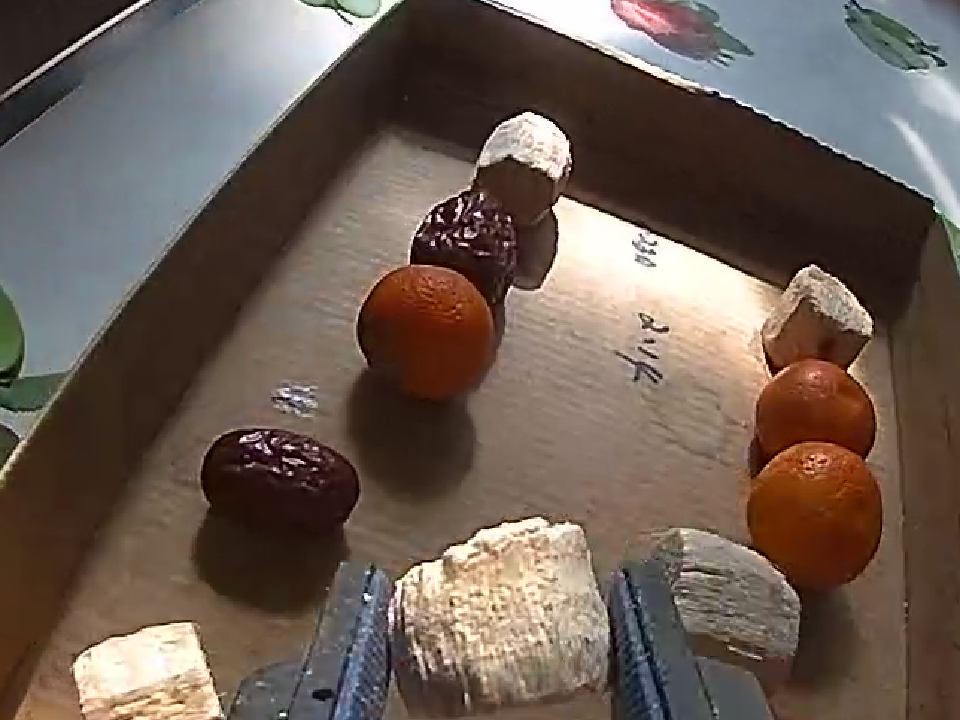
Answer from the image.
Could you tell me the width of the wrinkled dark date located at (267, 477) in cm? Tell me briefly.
That'd be about 2.0 cm.
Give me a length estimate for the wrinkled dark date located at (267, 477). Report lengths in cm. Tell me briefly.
That's around 3.2 cm.
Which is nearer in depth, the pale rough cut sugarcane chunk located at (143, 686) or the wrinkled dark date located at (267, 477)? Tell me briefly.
The pale rough cut sugarcane chunk.
